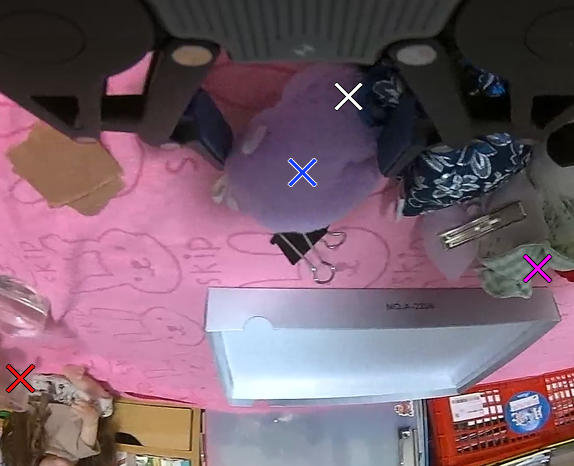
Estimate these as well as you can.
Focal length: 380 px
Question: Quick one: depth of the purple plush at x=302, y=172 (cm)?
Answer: 12.7 centimeters

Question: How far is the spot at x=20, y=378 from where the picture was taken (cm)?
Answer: 26.2 centimeters

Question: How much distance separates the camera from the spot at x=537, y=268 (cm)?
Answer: 17.4 centimeters

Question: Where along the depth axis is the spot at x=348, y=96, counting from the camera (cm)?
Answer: 11.9 centimeters

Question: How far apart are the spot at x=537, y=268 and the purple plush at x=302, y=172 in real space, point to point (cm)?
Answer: 14.3 centimeters

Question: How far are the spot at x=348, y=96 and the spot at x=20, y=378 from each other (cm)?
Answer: 34.0 centimeters

